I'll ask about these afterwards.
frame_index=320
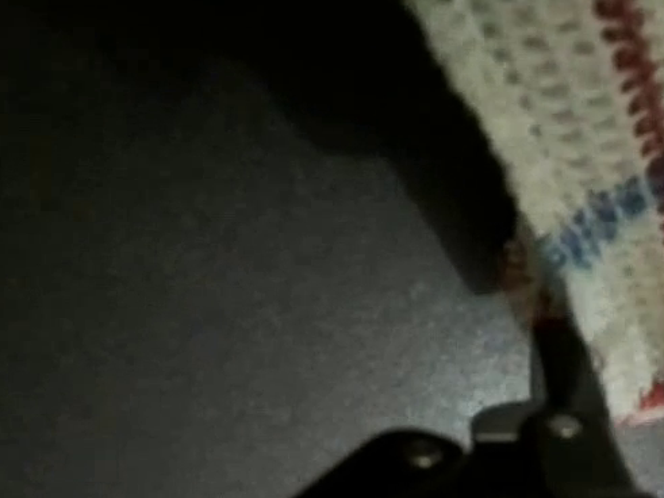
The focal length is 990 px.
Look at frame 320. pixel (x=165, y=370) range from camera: 0.172 meters
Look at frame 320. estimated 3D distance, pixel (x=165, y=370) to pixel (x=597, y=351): 0.072 meters
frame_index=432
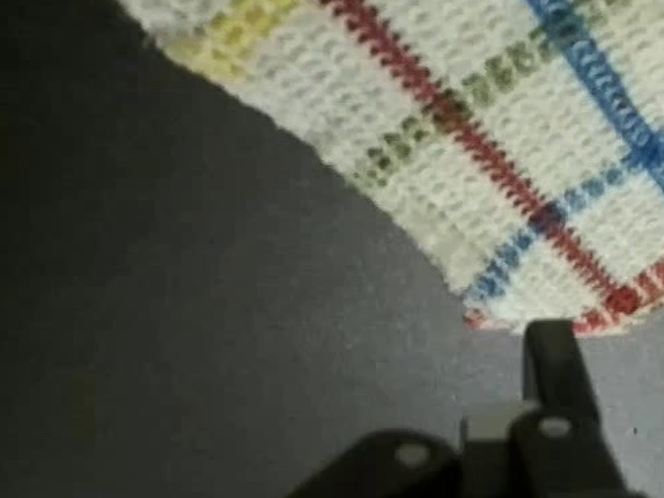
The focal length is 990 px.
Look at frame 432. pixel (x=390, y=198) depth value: 0.215 meters
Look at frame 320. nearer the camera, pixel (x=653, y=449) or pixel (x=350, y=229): Pixel (x=350, y=229)
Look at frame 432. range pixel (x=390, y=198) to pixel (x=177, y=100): 0.050 meters
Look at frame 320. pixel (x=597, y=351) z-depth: 0.152 meters
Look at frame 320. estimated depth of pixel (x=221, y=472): 0.185 meters
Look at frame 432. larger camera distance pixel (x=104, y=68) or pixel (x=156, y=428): Pixel (x=156, y=428)
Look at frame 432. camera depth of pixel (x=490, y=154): 0.211 meters
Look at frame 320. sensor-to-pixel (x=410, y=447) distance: 0.119 meters
